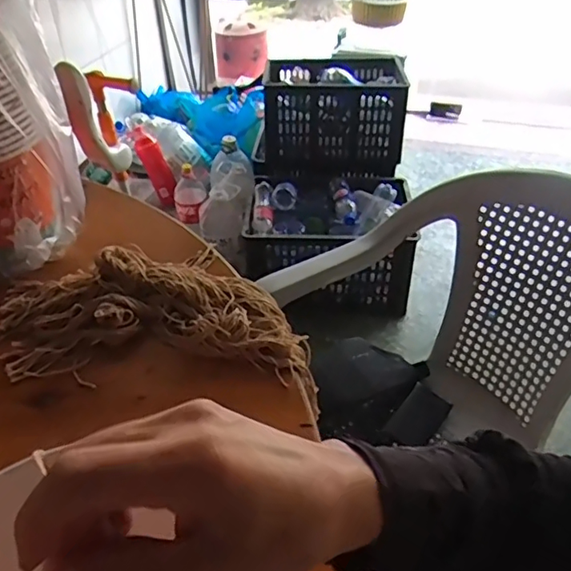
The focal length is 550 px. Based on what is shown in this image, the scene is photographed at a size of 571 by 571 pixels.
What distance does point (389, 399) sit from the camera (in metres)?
0.931

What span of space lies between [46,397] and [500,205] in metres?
0.681

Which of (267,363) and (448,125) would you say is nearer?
(267,363)

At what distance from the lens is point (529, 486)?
28.7 cm

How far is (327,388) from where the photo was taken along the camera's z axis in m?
0.940

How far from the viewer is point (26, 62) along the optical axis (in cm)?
52.1

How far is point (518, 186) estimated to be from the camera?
802mm

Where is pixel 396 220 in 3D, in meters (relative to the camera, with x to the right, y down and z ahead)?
(0.182, -0.107, 0.908)

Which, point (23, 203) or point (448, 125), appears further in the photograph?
point (448, 125)

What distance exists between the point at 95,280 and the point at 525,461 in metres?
0.445

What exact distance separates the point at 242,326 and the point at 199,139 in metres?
1.721

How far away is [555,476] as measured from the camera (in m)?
0.297

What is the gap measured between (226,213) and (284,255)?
271 mm

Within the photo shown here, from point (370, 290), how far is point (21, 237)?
116.1cm

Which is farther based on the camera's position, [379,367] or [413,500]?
[379,367]

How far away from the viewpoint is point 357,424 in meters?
0.937

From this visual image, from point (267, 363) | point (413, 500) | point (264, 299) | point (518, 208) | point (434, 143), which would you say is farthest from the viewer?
point (434, 143)

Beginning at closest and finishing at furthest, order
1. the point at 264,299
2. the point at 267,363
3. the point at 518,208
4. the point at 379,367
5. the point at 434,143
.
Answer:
the point at 267,363 < the point at 264,299 < the point at 518,208 < the point at 379,367 < the point at 434,143

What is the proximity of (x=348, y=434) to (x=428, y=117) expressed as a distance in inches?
80.20

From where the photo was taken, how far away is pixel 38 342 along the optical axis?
542 mm

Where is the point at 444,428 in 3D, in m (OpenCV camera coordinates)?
(0.269, 0.242, 0.933)

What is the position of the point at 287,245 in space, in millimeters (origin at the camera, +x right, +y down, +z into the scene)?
(4, -109, 1509)

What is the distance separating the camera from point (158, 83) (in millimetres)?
2546
